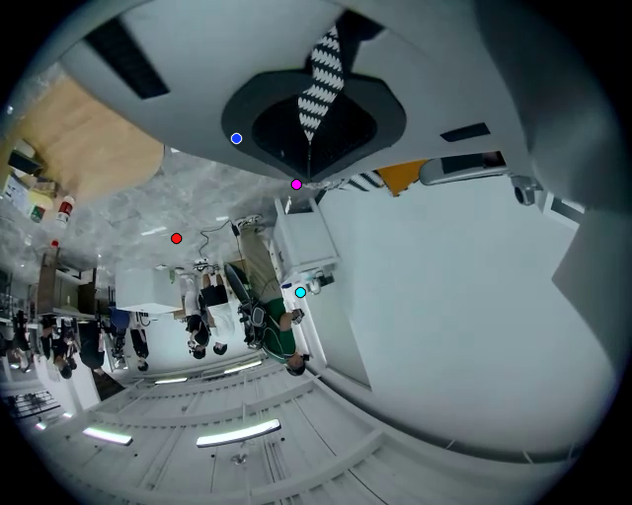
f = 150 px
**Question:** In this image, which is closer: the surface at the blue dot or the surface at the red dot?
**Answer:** Closer: the surface at the blue dot

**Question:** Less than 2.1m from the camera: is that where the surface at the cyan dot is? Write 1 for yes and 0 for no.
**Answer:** 0

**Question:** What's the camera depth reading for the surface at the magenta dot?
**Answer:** The camera is 1.37m from the surface at the magenta dot.

